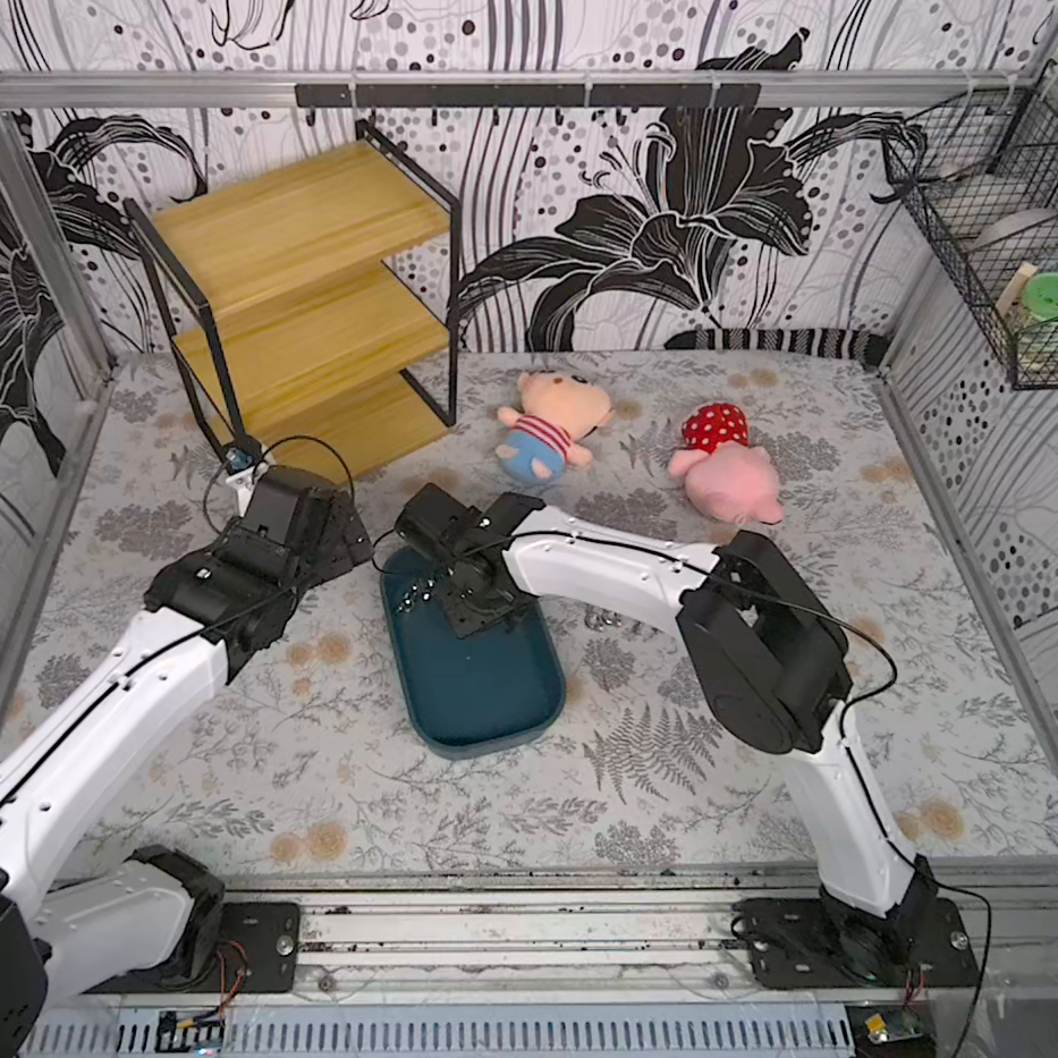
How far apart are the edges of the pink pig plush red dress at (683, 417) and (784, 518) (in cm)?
18.5
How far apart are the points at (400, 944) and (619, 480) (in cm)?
59.1
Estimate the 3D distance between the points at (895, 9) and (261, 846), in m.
1.094
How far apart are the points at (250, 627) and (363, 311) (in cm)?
58.0
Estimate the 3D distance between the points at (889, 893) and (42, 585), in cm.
94.1
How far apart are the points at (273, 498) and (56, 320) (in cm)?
72.6
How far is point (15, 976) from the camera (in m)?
0.425
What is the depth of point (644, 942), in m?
0.763
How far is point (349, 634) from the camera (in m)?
0.955
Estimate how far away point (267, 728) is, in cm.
88.8
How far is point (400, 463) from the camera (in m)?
1.120
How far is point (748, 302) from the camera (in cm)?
121.4
